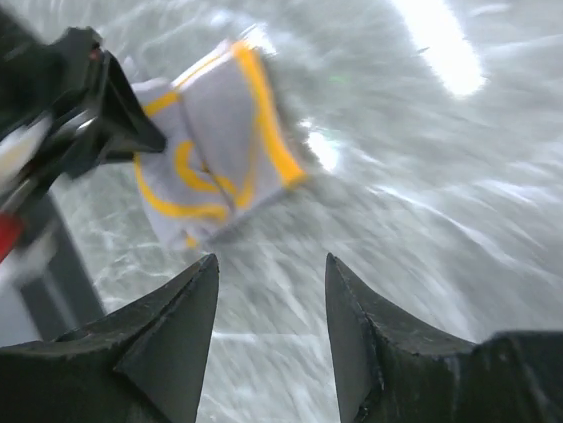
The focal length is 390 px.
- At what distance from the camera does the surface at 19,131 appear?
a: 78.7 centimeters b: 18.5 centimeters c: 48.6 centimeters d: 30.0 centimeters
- b
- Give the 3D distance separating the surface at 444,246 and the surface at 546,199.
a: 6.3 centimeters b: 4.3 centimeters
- a
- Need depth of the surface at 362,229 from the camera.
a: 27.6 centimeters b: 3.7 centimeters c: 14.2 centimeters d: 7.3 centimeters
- a
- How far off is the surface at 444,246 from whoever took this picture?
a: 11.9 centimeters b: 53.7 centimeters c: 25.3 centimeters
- c
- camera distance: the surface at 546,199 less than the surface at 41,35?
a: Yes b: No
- a
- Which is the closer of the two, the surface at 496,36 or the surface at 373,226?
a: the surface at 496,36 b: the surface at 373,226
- a
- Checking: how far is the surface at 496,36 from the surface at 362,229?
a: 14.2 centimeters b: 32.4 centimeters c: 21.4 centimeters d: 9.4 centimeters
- a
